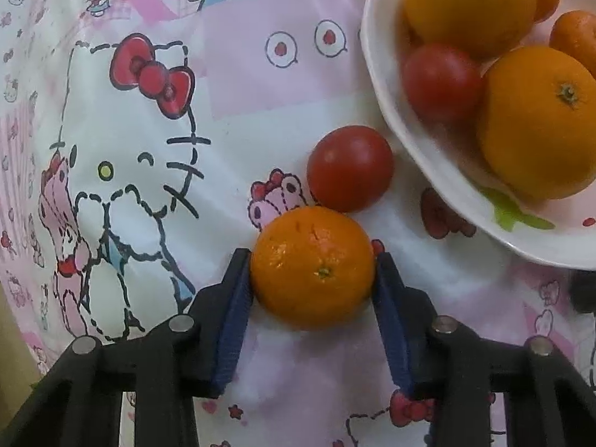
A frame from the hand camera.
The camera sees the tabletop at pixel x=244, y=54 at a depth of 14 centimeters.
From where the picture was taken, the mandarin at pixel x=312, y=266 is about 10 centimeters away.
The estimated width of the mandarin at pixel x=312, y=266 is 4 centimeters.
